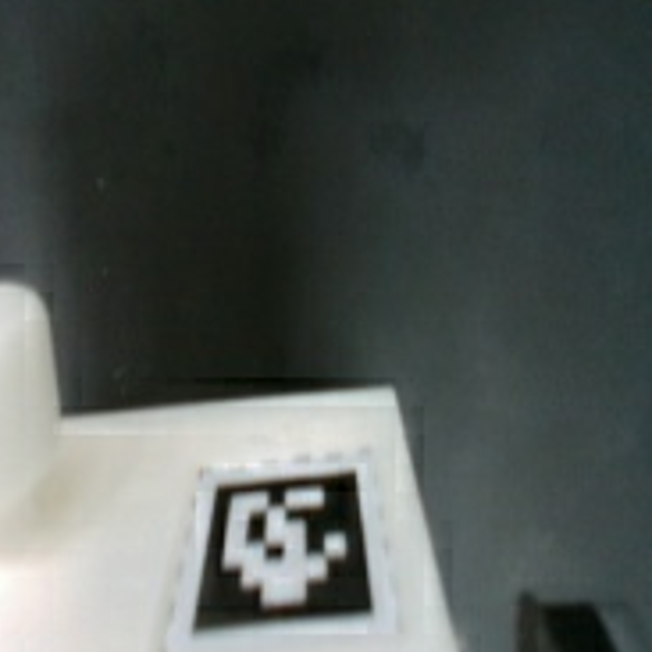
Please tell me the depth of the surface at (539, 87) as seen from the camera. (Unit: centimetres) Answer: 13.6 centimeters
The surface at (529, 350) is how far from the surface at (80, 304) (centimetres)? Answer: 11.6 centimeters
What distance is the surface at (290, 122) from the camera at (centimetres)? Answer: 13.6 centimeters
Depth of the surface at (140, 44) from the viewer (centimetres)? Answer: 13.1 centimeters
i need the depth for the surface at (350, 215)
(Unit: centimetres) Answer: 14.0 centimeters
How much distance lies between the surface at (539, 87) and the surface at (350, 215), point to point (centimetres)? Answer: 4.8 centimeters
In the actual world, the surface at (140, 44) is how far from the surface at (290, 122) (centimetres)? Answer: 3.6 centimeters
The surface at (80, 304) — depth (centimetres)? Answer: 14.2 centimeters
